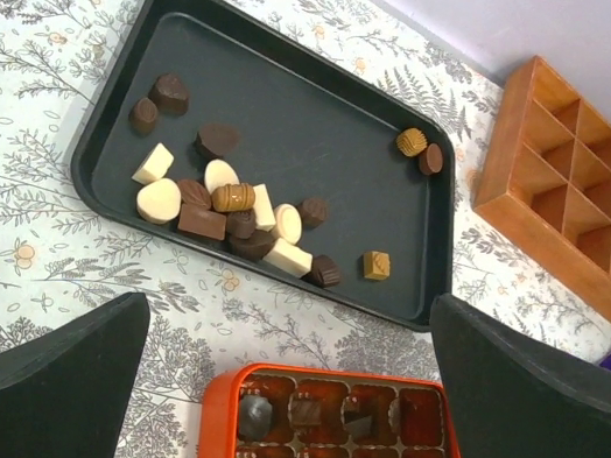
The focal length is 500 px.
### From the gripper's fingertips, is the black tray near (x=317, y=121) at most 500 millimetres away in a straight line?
yes

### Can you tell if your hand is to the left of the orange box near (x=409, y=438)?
yes

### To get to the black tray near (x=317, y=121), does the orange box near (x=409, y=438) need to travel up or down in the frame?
up

